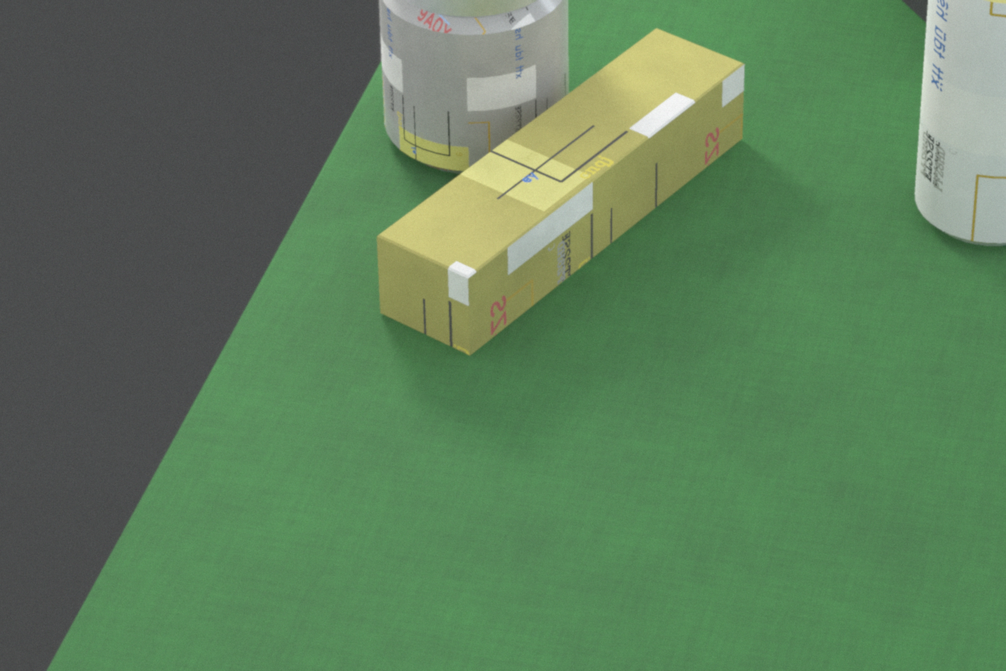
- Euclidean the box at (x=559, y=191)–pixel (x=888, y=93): 0.7 ft.
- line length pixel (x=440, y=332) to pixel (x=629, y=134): 0.4 ft.
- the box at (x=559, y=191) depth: 4.8 ft.
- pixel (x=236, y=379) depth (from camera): 4.7 ft.
